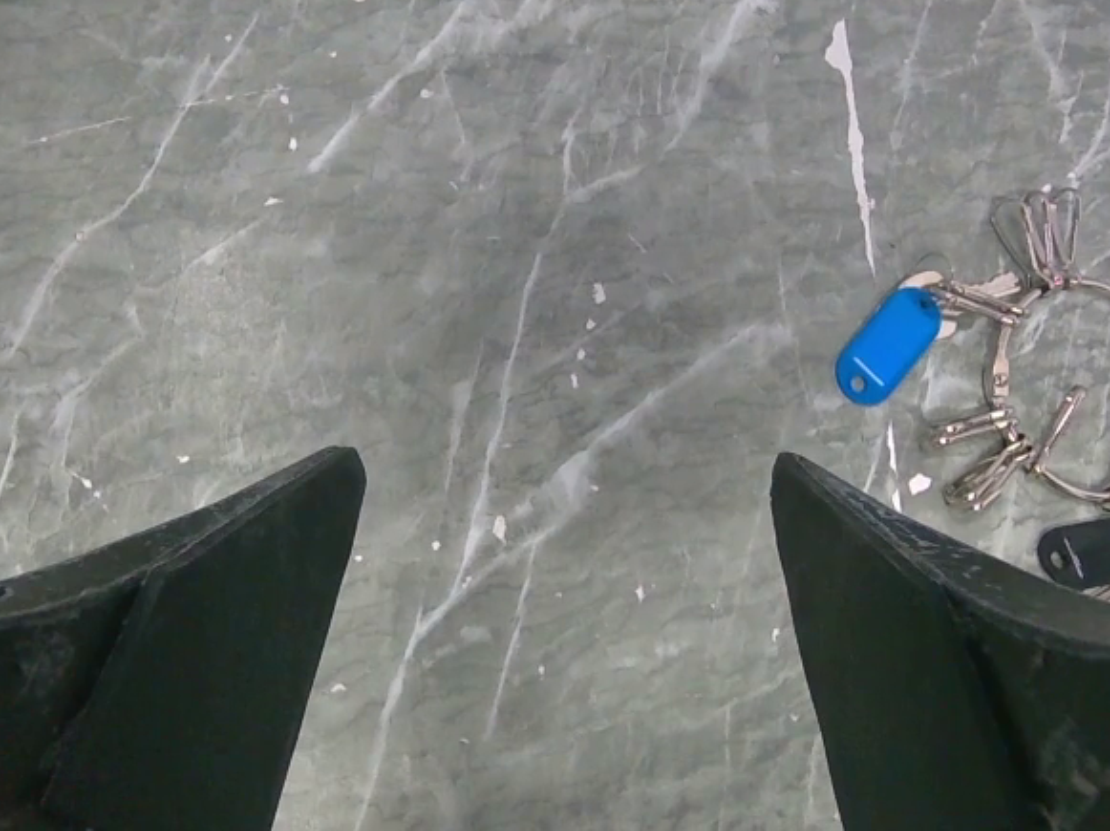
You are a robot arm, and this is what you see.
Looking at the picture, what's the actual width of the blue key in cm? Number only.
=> 2.3
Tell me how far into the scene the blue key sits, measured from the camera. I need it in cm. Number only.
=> 26.1
